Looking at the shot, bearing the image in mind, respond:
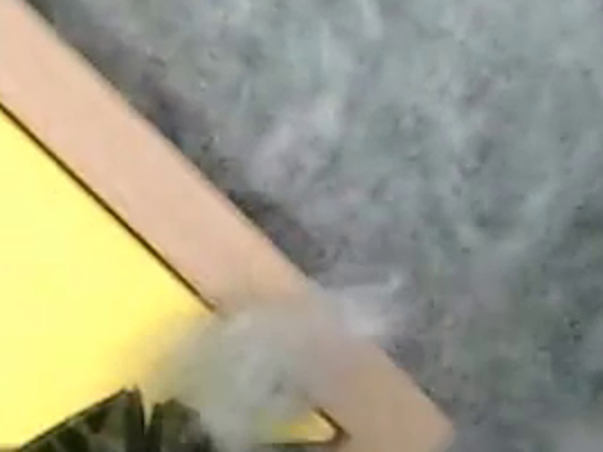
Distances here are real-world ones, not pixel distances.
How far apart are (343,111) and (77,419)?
50 millimetres

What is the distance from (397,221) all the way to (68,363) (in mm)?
46

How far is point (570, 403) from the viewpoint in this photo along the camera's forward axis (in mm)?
144

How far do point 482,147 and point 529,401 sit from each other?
3.6 centimetres

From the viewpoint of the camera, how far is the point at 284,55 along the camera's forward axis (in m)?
0.128

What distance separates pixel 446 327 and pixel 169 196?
0.043 meters

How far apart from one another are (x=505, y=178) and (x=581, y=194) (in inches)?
0.41

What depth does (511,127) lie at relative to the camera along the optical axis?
0.441ft

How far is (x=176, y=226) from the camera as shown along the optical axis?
122 mm

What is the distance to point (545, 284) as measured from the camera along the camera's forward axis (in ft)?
0.458

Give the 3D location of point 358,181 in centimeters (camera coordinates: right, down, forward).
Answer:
(0.7, -0.6, 13.3)

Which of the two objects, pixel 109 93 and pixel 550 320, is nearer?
pixel 109 93

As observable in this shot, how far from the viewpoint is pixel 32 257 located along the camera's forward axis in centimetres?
11.9

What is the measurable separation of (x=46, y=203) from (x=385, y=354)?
47 mm

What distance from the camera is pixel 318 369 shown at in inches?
5.06

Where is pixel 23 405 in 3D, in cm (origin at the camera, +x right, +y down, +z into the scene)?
(-3.4, 2.2, 12.2)

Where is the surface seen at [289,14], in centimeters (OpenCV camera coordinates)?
(-0.2, -2.6, 12.7)

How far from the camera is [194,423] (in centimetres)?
11.7

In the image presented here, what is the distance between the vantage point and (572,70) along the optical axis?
0.440 ft

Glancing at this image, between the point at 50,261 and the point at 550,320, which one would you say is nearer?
the point at 50,261
